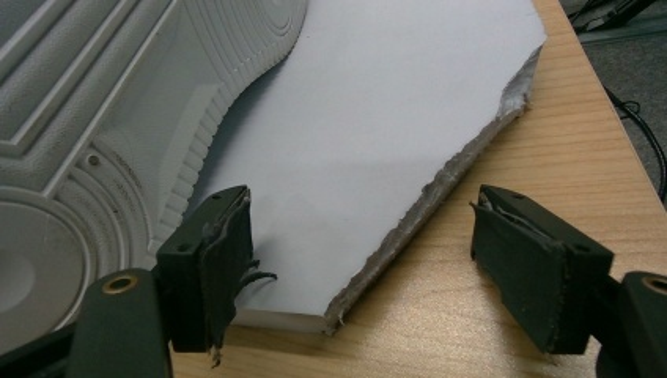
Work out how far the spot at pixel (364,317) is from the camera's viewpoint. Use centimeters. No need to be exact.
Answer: 11 cm
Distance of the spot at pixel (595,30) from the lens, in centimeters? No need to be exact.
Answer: 107 cm
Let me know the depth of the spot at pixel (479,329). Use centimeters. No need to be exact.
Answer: 10 cm
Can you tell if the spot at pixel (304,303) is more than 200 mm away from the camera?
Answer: no
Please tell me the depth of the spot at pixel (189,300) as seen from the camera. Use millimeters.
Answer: 66 mm
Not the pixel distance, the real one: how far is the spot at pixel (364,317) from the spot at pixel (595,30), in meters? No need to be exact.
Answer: 1.37 m
